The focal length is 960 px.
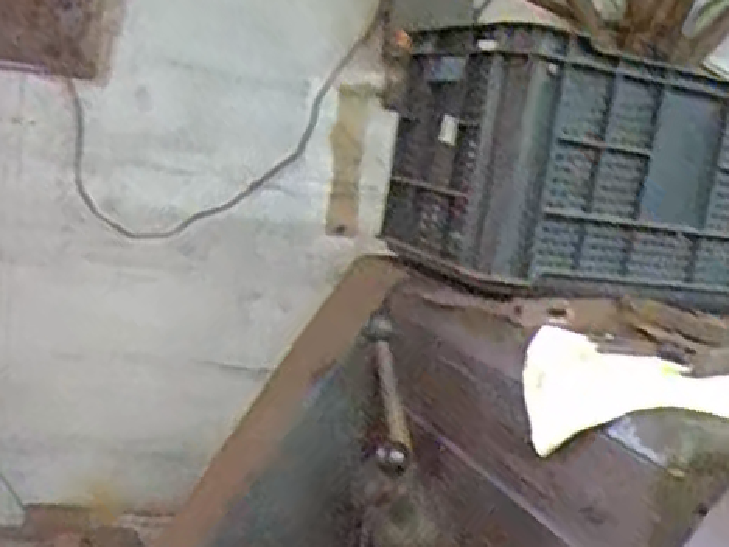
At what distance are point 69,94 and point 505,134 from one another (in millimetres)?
1451

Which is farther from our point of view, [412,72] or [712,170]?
[412,72]

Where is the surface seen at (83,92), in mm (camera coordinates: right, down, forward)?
(-654, -422, 2288)

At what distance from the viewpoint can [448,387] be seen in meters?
1.056

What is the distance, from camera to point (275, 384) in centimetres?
137.5

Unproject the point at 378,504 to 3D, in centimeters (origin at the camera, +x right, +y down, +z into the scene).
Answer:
(1.6, 26.4, 109.8)

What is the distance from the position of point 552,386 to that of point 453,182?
0.395 metres

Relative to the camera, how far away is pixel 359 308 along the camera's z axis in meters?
1.333

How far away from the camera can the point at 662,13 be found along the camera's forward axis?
6.599 ft

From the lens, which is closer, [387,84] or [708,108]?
[708,108]

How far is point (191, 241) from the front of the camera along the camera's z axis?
190.2cm

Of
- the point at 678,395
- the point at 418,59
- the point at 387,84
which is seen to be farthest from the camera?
the point at 387,84

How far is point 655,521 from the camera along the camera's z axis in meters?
0.736

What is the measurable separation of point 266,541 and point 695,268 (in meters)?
0.631

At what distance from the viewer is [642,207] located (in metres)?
1.164

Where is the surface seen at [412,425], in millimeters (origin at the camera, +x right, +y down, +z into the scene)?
(55, 172, 1091)

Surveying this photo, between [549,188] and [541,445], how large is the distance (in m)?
0.367

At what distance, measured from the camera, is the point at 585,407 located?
0.858m

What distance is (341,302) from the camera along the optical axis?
55.67 inches

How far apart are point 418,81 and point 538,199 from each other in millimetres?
323

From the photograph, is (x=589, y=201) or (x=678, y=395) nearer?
(x=678, y=395)

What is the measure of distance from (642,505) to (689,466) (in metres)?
0.057

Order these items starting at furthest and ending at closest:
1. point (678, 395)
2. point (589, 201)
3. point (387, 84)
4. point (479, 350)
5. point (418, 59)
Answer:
point (387, 84) → point (418, 59) → point (589, 201) → point (479, 350) → point (678, 395)
